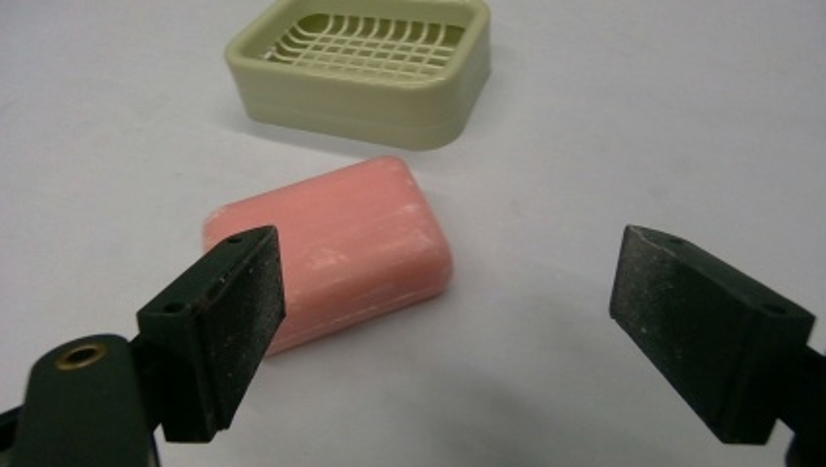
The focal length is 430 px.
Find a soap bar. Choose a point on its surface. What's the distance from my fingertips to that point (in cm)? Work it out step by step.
Where the fingertips would meet: pixel (445, 257), depth ≈ 11.2 cm
Soap bar: pixel (332, 250), depth ≈ 13.3 cm
Forward = object depth - fingertip depth = 13.3 - 11.2 = 2.1 cm
Right of the fingertips ≈ -3.4 cm
Down from the fingertips ≈ -0.1 cm
Distance = sqrt(forward^2 + right^2 + down^2) = sqrt(2.1^2 + (-3.4)^2 + (-0.1)^2) = 4.0 cm
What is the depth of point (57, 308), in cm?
16.4
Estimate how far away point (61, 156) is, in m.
0.22
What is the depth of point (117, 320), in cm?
15.8
